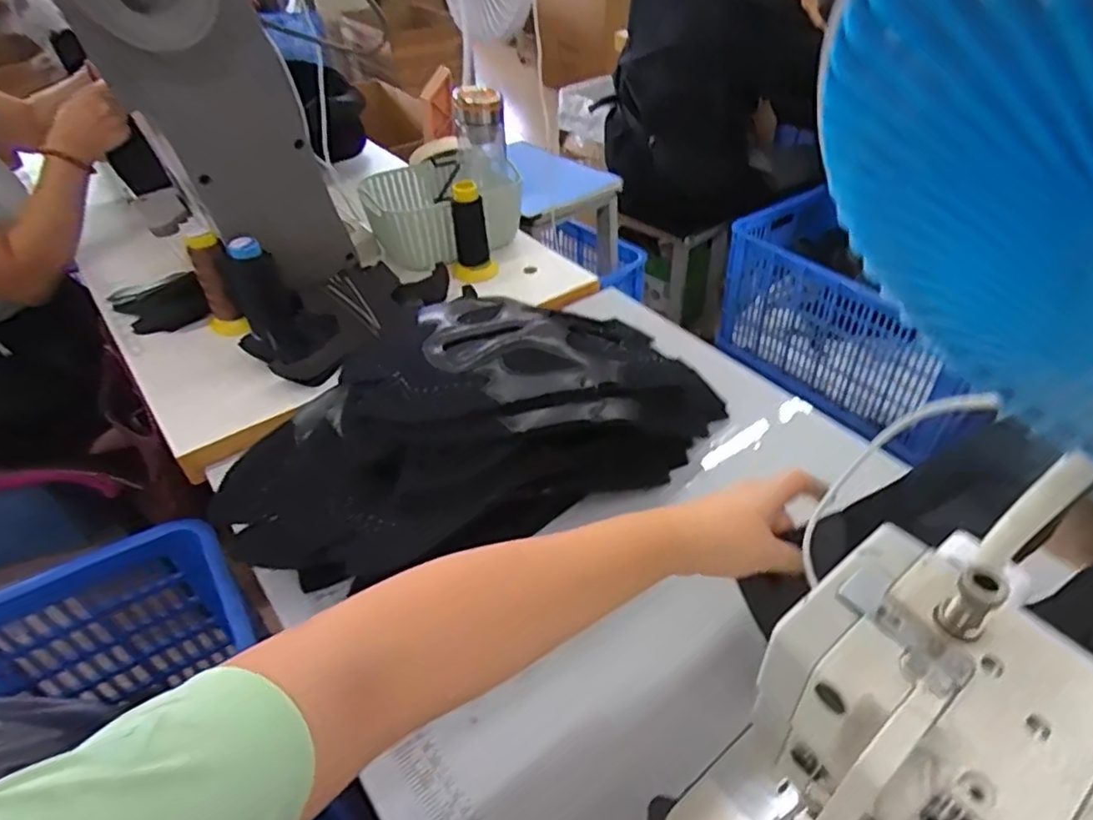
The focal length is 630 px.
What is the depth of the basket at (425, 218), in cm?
91.7
